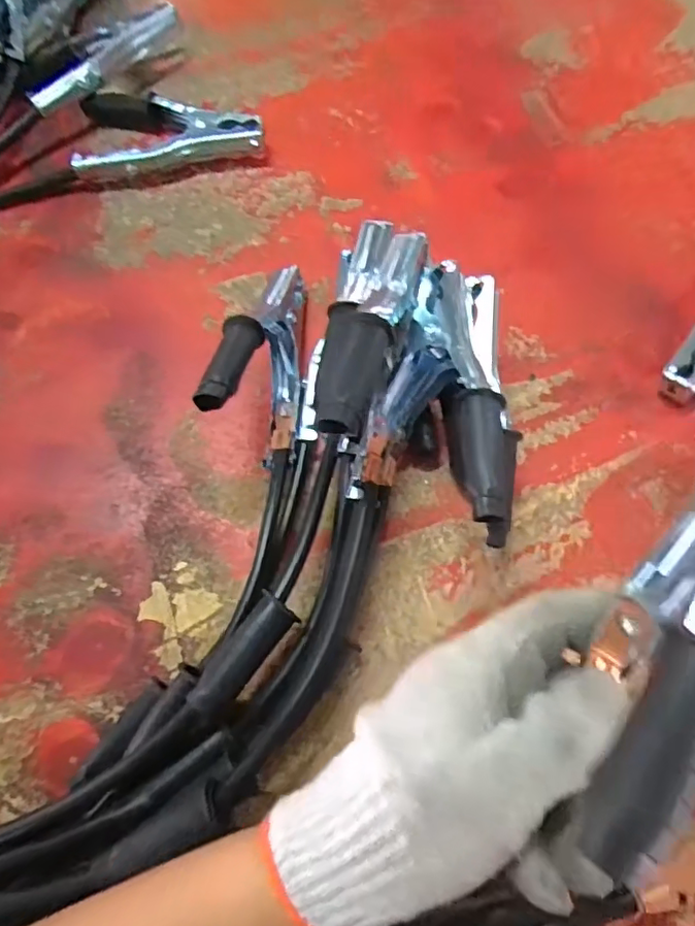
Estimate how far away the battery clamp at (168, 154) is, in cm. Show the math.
Endpoints: (90, 118), (262, 122)
True span ≈ 12.8 cm
Apparent span = √((262 - 90)² + (122 - 118)²) = 172 px
Focal length ≈ 580 px
Distance = focal length · true span / apparent span = 580 · 12.8 / 172 = 43.2 cm
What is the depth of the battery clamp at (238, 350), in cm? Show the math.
Endpoints: (287, 266), (266, 464)
True span ≈ 11.5 cm
Apparent span = √((287 - 266)² + (464 - 266)²) = 199 px
Distance = focal length · true span / apparent span = 580 · 11.5 / 199 = 33.5 cm
